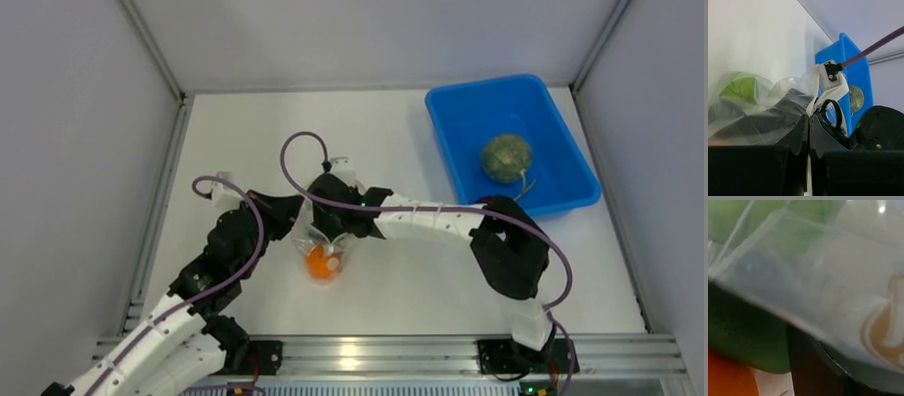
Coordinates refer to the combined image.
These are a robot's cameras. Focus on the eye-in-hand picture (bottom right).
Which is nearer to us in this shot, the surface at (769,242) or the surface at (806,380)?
the surface at (806,380)
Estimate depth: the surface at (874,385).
about 7.1 cm
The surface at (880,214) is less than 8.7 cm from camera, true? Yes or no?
no
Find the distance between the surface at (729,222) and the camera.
about 17.1 cm
